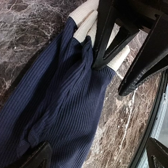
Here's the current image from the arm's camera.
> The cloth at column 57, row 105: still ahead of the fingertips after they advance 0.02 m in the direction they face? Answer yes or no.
no
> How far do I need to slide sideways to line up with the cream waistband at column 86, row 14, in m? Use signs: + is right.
-0.012
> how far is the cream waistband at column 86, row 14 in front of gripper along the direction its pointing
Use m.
0.056
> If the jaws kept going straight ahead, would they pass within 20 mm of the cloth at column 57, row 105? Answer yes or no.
no
